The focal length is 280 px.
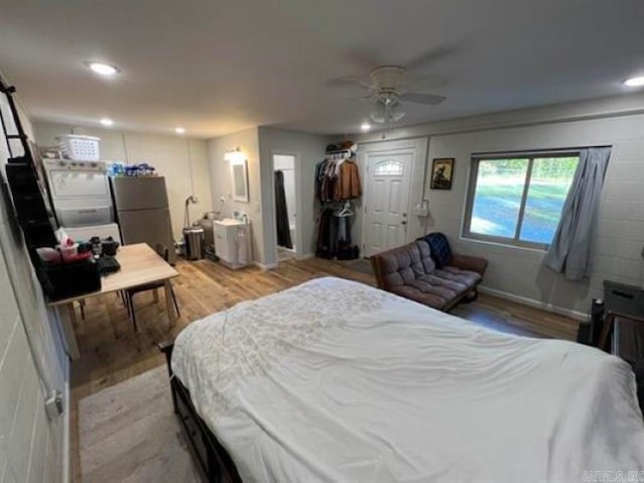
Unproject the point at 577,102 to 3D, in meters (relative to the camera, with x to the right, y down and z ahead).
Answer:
(2.62, -1.42, 2.82)

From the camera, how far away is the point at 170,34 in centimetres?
156

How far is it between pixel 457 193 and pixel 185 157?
16.6 feet

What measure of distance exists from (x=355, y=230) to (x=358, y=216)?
29 centimetres

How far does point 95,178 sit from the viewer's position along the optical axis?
406 cm

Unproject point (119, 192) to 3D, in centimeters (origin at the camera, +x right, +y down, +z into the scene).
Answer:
(-314, -76, 428)

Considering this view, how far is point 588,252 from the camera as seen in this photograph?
9.66ft

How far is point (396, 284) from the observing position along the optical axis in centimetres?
304

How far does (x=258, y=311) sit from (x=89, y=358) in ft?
5.97

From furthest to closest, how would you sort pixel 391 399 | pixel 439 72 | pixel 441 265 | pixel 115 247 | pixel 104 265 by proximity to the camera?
pixel 441 265 → pixel 115 247 → pixel 104 265 → pixel 439 72 → pixel 391 399

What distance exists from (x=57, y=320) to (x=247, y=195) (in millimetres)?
2976

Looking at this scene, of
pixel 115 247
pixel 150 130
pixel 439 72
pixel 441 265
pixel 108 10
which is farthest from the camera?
pixel 150 130

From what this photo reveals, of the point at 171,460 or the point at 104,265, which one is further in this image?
the point at 104,265

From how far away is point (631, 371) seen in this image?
126 cm

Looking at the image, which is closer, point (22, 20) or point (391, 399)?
point (391, 399)

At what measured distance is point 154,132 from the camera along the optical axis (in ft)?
16.1

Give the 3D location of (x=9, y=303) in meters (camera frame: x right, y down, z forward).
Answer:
(-1.23, 0.24, 1.09)

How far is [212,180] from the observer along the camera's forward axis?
19.3 feet

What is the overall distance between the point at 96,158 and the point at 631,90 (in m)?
6.28

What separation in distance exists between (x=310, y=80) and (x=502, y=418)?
2.47m

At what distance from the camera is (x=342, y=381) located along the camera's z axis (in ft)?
4.07

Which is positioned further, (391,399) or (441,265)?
(441,265)

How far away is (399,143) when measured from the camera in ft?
14.7
